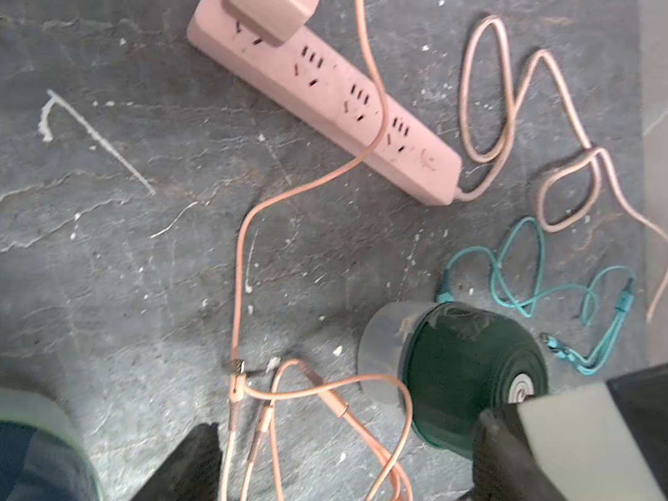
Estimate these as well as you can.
From the camera's viewpoint, the closer of the surface at <25, 271> and the surface at <638, 143> is the surface at <25, 271>.
The depth at the surface at <573, 104> is 50 centimetres.
From where the picture was taken, the surface at <500, 334> is about 25 centimetres away.
The real-world distance between the surface at <439, 492> and the surface at <500, 334> is approximately 19 centimetres.
From where the picture was taken, the surface at <439, 492> is about 37 centimetres away.
The distance from the camera to the surface at <62, 374> is 22 centimetres.
